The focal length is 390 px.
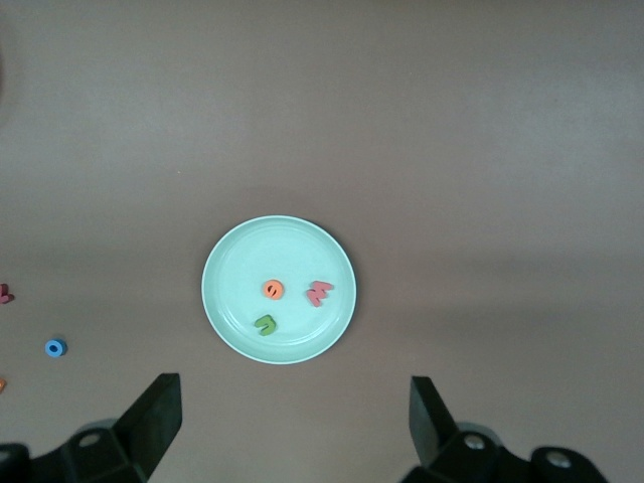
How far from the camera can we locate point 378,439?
0.554 metres

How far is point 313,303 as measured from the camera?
1.690 feet

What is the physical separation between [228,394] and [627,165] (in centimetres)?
60.4

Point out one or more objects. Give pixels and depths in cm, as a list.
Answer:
- green plate (278,248): 50.5 cm

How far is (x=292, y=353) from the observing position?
1.718 feet

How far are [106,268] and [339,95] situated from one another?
15.20 inches

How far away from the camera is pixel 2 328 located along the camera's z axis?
549 millimetres

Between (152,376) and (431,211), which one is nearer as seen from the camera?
(431,211)

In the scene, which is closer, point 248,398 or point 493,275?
point 493,275

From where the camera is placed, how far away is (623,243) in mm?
493

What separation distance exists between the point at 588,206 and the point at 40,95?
2.327ft

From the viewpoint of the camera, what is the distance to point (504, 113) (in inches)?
18.62

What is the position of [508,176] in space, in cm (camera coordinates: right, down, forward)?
(23.1, -8.3, 48.5)

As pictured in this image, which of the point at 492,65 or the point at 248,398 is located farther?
the point at 248,398

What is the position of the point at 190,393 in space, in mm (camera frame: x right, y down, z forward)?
(-192, 216, 555)

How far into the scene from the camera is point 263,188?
0.500 meters

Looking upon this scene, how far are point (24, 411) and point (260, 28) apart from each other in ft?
2.080

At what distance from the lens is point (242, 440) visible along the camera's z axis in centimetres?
56.4
